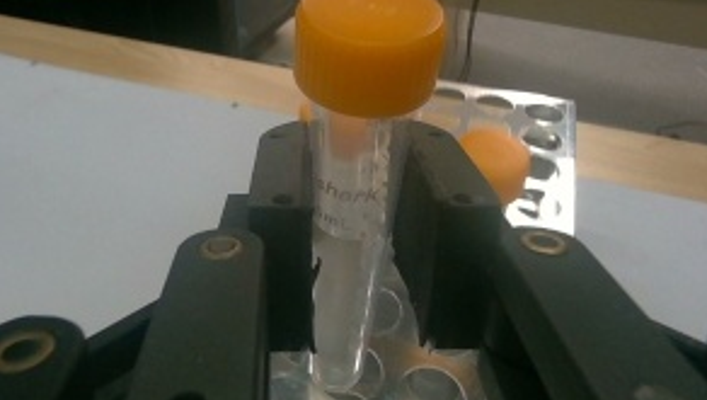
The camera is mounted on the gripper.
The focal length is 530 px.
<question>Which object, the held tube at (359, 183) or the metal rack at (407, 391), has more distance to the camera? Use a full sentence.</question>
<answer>Of the pair the held tube at (359, 183) and the metal rack at (407, 391), the one farther out is the metal rack.</answer>
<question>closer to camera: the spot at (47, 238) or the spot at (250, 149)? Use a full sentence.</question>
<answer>In the depth comparison of the spot at (47, 238) and the spot at (250, 149), the closer one is the spot at (47, 238).</answer>
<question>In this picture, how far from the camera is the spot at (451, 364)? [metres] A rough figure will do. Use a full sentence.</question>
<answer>From where the picture was taken, the spot at (451, 364) is about 0.16 metres away.</answer>
